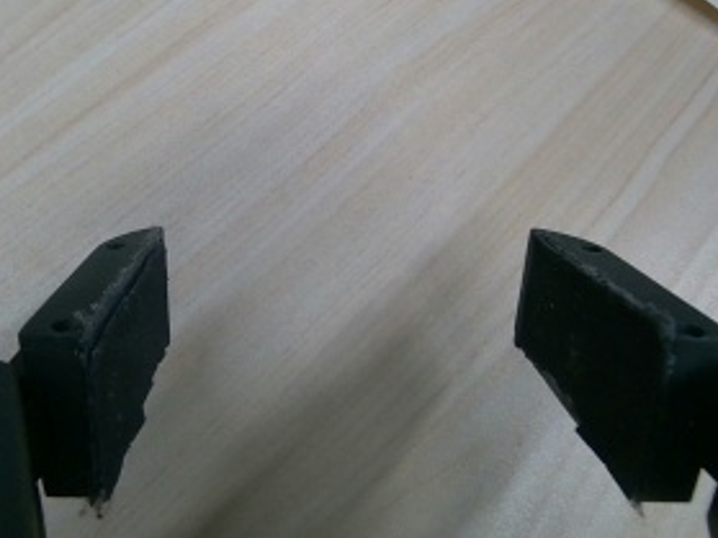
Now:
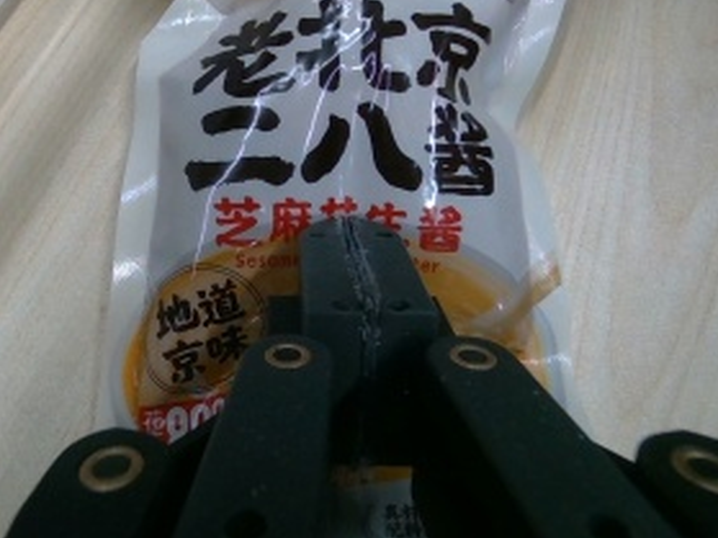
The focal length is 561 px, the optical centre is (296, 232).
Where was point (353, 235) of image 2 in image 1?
on the gripper
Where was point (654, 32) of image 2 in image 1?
out of view
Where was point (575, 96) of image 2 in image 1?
out of view
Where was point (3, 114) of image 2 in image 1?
out of view
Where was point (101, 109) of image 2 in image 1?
out of view
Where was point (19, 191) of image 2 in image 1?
out of view
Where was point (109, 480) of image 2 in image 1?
on the gripper
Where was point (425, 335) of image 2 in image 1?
on the gripper
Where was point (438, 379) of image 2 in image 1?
on the gripper
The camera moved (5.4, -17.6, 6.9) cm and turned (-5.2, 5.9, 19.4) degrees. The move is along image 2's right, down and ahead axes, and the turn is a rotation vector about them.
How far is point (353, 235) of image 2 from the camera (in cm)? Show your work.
Match in image 1: it moves with the camera, so can't triangulate
Depth ~ 8.6 cm
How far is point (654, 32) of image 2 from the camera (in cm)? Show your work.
Match in image 1: out of view, so can't triangulate
Depth ~ 13.8 cm
